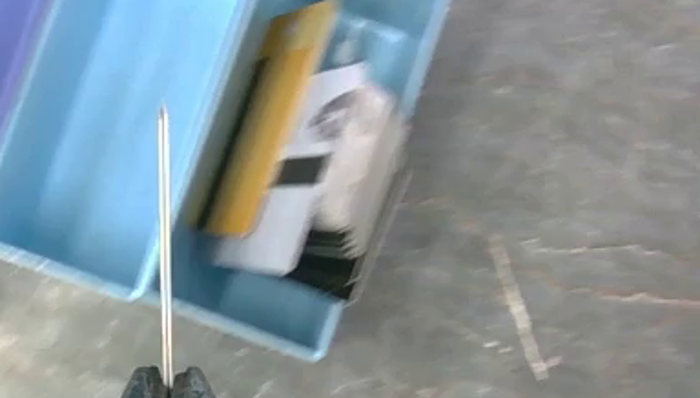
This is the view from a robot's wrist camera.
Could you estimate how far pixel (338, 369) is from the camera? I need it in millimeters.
370
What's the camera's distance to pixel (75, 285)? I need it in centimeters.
36.1
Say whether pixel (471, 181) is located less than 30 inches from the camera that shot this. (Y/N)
Y
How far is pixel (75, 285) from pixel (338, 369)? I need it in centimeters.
13.1
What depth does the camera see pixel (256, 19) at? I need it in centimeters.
37.4
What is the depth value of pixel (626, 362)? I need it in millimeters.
388
